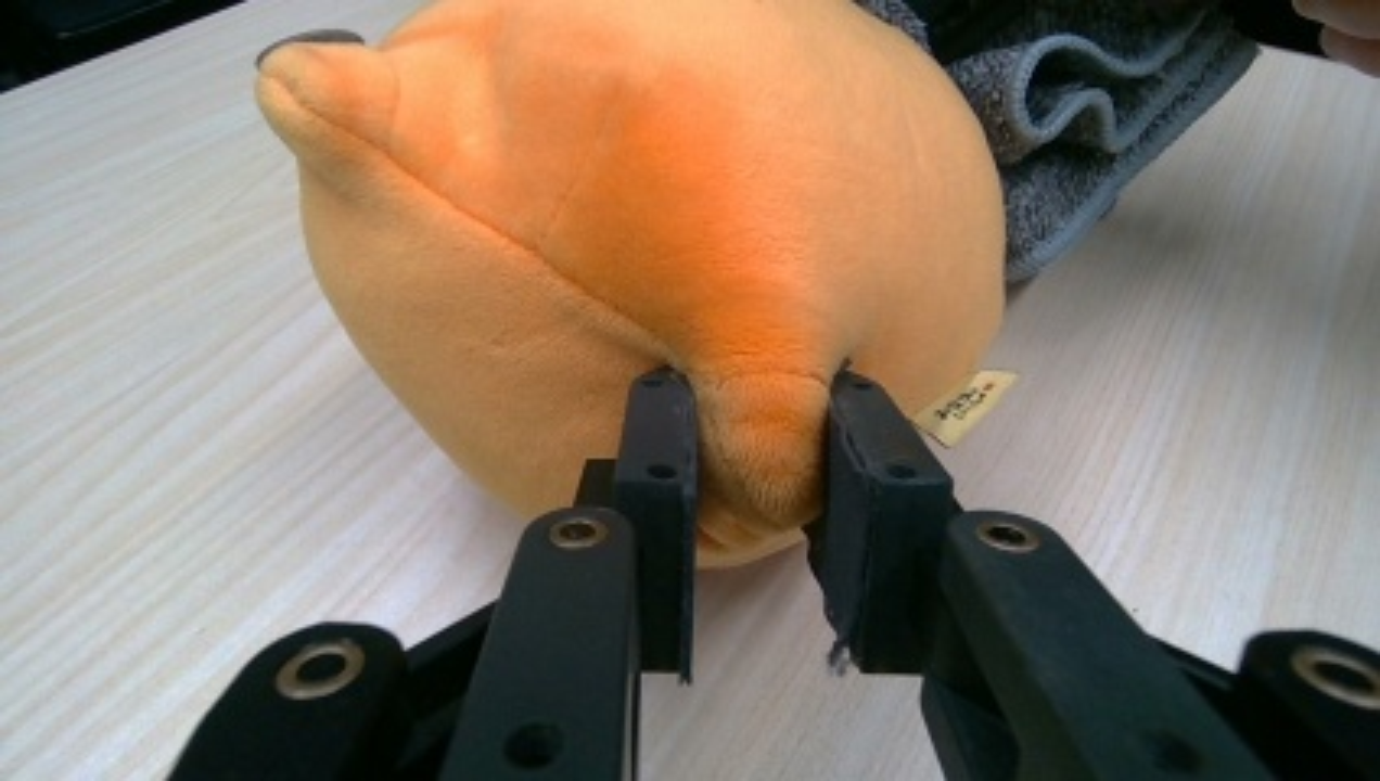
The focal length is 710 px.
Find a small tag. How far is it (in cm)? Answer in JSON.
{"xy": [952, 418], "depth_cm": 18.7}
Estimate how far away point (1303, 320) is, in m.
0.208
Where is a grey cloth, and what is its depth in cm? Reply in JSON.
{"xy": [1088, 82], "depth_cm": 18.1}
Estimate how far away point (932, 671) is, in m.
0.076
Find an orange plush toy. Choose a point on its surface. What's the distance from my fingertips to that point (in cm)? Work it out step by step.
Where the fingertips would meet: at (750, 437), depth ~ 11.4 cm
Orange plush toy: at (629, 187), depth ~ 10.8 cm
Forward = object depth - fingertip depth = 10.8 - 11.4 = -0.6 cm
Right of the fingertips ~ -1.9 cm
Down from the fingertips ~ -3.8 cm
Total distance = sqrt(forward**2 + right**2 + down**2) = sqrt((-0.6)**2 + (-1.9)**2 + (-3.8)**2) = 4.3 cm
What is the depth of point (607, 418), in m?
0.103
